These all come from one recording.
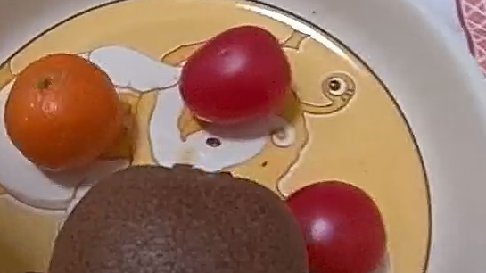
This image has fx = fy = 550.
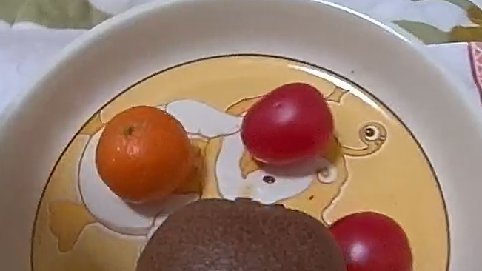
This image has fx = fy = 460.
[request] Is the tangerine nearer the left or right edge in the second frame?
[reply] left
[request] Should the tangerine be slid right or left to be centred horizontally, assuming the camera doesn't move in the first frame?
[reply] right
